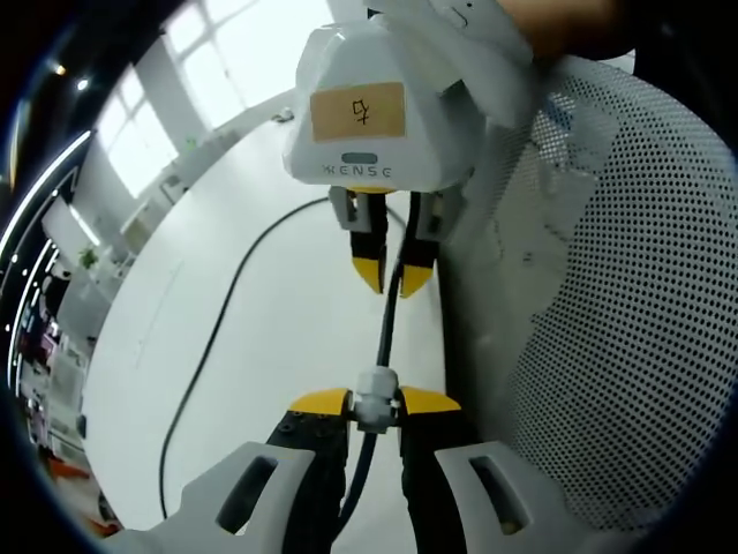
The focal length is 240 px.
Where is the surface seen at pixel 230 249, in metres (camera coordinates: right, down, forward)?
(-0.280, -0.058, 0.418)

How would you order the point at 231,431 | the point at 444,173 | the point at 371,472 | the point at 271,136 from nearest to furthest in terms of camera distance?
1. the point at 444,173
2. the point at 371,472
3. the point at 231,431
4. the point at 271,136

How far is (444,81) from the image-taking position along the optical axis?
4.5 cm

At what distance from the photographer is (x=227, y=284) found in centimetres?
35.3

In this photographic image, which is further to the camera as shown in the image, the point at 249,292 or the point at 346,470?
the point at 249,292

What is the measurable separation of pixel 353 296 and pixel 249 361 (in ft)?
0.489

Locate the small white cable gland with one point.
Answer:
(376, 396)

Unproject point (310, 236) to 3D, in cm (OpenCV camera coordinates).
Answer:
(-9.6, -6.7, 36.3)

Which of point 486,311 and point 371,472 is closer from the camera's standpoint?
point 371,472

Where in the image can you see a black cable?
(388, 328)

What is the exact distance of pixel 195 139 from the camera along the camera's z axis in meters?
1.916

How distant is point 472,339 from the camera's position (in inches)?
8.17

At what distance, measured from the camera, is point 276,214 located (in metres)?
0.444

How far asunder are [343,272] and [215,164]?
4.818 ft

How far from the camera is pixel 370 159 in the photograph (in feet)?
0.199

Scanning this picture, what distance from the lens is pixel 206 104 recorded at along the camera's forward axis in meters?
1.743

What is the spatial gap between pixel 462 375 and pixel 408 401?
0.127 meters

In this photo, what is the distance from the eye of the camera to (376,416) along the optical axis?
0.097 m

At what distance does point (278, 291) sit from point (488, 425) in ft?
0.941
